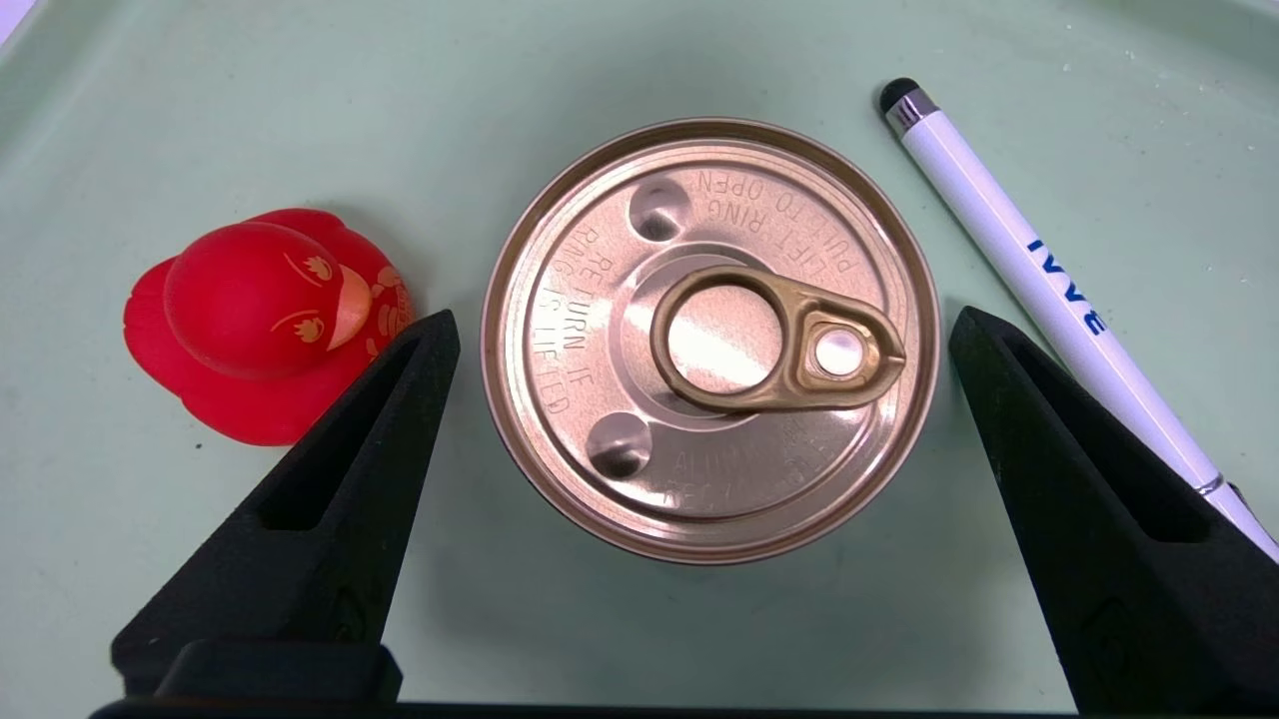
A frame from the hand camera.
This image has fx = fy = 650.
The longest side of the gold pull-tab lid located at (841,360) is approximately 36 mm.
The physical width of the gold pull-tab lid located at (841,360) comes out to 20 mm.
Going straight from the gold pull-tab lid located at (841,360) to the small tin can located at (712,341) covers 19 mm.
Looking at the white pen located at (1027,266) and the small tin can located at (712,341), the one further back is the white pen.
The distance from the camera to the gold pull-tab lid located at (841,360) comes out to 95 mm.
